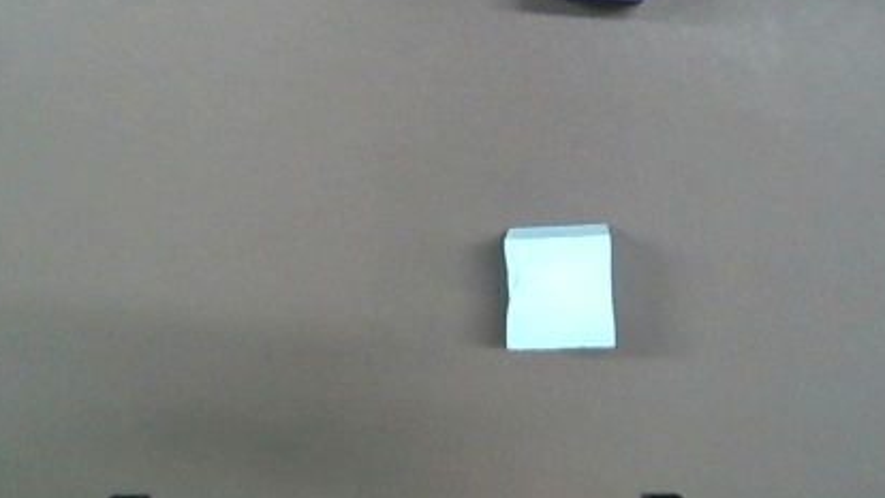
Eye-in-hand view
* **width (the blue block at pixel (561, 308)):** 5.6 cm.
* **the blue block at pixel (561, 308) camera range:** 46.8 cm.
